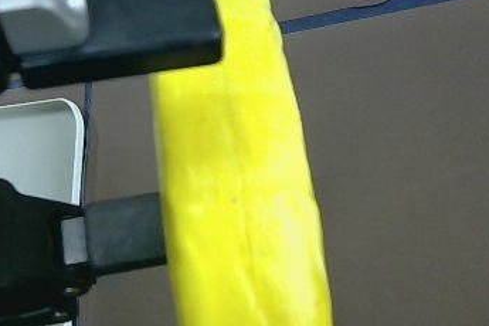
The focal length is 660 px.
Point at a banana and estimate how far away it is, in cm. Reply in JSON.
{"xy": [241, 251], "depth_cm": 15.4}
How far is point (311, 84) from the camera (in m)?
0.47
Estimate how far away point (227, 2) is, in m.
0.17
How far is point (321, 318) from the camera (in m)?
0.15
